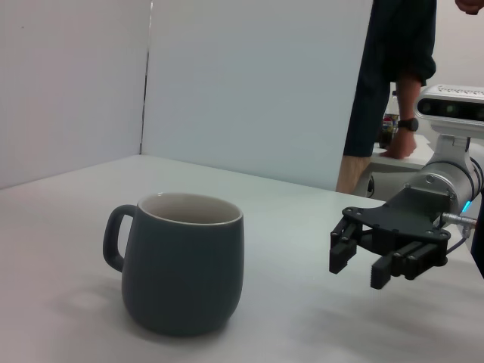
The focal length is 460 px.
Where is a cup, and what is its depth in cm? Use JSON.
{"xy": [180, 266], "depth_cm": 32.8}
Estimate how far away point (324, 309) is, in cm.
41.3
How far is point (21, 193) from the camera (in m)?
0.626
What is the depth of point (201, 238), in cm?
32.7
